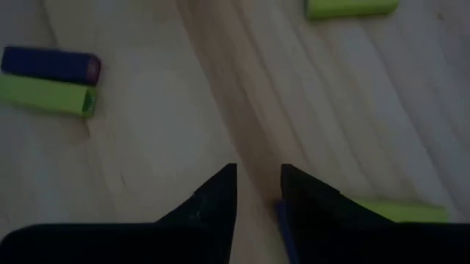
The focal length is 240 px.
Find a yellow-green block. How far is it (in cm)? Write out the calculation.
Position in the image: (49, 95)
Edge pixels: (44, 109), (49, 81)
Apparent size = √((49 − 44)² + (109 − 81)²) = 28 px
Physical size ≈ 2.4 cm
Depth = focal length × physical size / apparent size = 240 × 2.4 / 28 = 20.6 cm
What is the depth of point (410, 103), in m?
0.197
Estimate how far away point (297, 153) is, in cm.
19.4
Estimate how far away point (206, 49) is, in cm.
20.8
